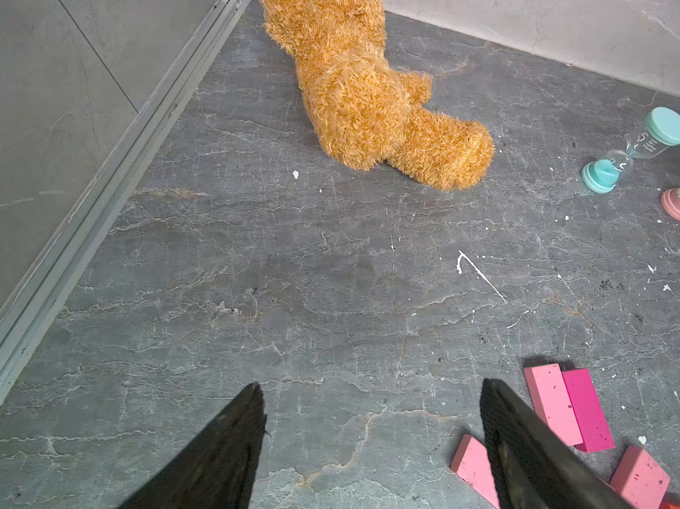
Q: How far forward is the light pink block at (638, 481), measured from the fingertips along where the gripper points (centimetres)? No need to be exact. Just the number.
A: 7
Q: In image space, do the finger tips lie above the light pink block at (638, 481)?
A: yes
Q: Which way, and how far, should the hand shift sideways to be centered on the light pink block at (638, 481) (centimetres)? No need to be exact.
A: right: 22
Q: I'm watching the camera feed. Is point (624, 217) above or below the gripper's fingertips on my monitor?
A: above
